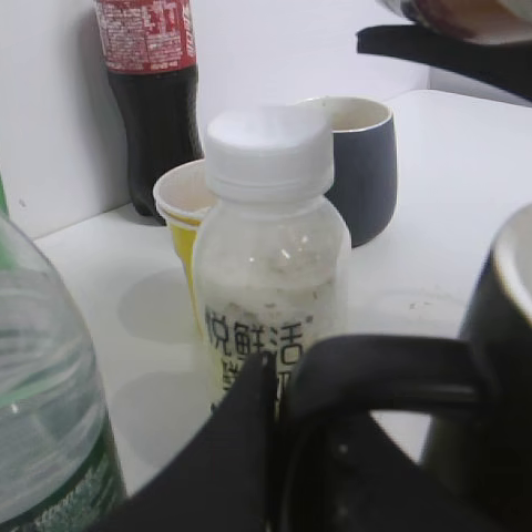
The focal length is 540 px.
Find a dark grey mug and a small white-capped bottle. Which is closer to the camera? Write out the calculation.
Dark grey mug: pixel (366, 161), depth ≈ 34.5 cm
Small white-capped bottle: pixel (272, 255), depth ≈ 16.5 cm
Depths: 16.5 < 34.5
Answer: small white-capped bottle
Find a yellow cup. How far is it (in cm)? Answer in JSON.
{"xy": [180, 198], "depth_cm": 27.6}
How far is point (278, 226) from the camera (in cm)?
16.5
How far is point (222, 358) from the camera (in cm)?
18.6
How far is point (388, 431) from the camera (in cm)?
24.3
